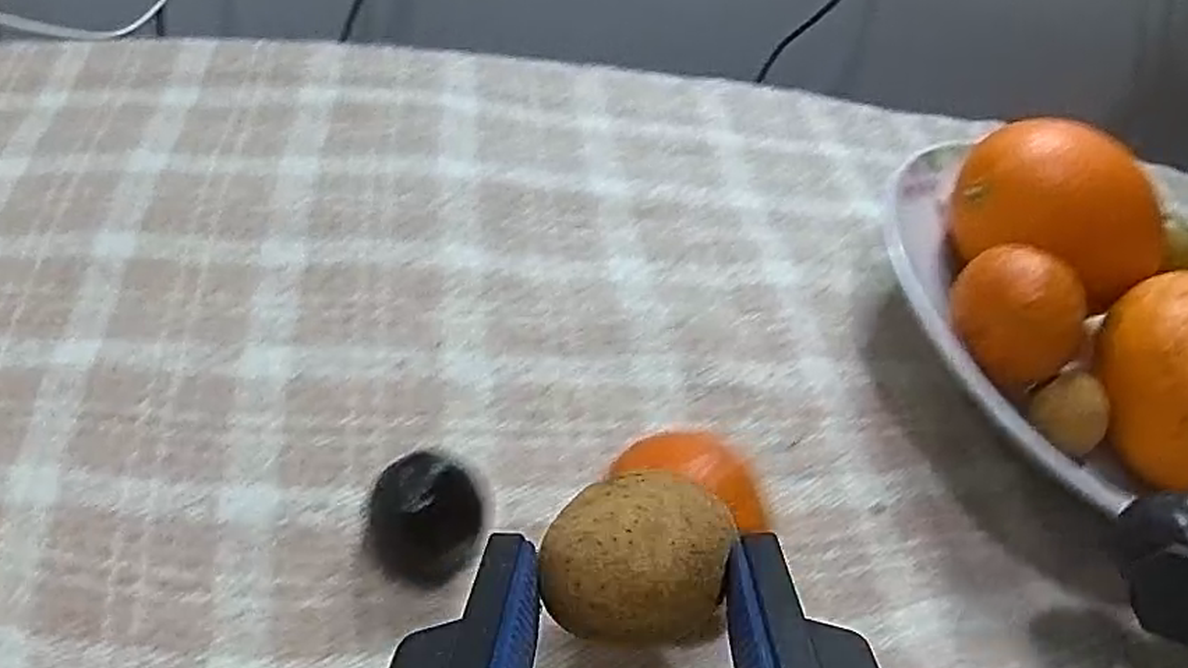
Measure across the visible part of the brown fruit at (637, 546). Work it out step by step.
True size ≈ 2.4 cm
Edge pixels: (637, 473), (637, 643)
Size in pixels = 643 − 473 = 170 px
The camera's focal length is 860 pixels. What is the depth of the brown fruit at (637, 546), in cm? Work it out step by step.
Distance = focal length × true size / size in pixels = 860 × 2.4 / 170 = 12.1 cm
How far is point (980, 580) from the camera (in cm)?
19.4
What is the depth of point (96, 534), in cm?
14.4
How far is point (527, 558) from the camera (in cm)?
11.4
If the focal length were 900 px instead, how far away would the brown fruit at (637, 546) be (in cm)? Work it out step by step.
Distance = focal length × true size / size in pixels = 900 × 2.4 / 170 = 12.7 cm
